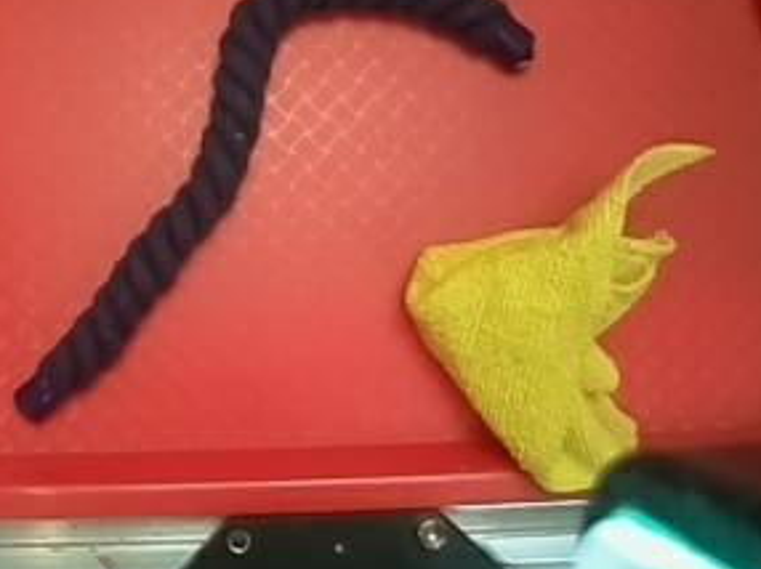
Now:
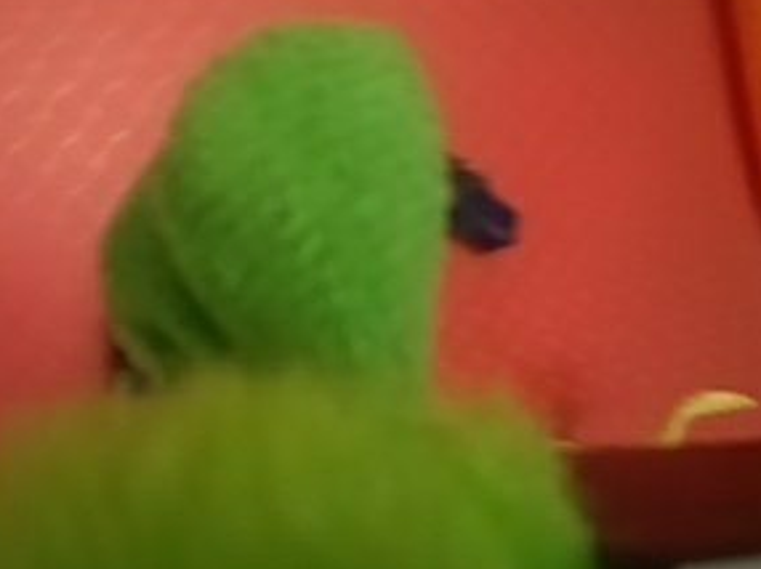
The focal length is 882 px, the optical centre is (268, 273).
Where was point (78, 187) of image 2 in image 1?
[199, 4]
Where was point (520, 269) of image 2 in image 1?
[542, 87]
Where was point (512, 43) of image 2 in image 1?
out of view
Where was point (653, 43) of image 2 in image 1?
out of view
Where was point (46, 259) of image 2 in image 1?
[172, 51]
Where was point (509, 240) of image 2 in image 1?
[528, 55]
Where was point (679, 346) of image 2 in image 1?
[701, 179]
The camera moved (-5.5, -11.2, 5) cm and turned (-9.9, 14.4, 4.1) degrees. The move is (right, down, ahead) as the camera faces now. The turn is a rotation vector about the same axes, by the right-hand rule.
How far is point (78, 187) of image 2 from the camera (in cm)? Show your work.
In image 1: (199, 4)
Lens distortion: small
With the camera's turn undone = (199, 4) rotated by (9.9, -14.4, -4.1) degrees = (-76, -181)
Parallax in y = -181 − 187 = -368 px
Pixels from centre = -181 − 273 = -454 px
Depth = (focal length × move down − pixels from centre × move ahead) ÷ parallax = (882 × (-11.2) − (-454) × 5) ÷ (-368) = (-9878.4 − (-2270)) ÷ (-368) = -7608.4 ÷ (-368) = 20.7 cm
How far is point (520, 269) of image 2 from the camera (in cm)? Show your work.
In image 1: (542, 87)
Lens distortion: small
With the camera's turn undone = (542, 87) rotated by (9.9, -14.4, -4.1) degrees = (300, -80)
Parallax in y = -80 − 269 = -349 px
Pixels from centre = -80 − 273 = -353 px
Depth = (focal length × move down − pixels from centre × move ahead) ÷ parallax = (882 × (-11.2) − (-353) × 5) ÷ (-349) = (-9878.4 − (-1765)) ÷ (-349) = -8113.4 ÷ (-349) = 23.2 cm
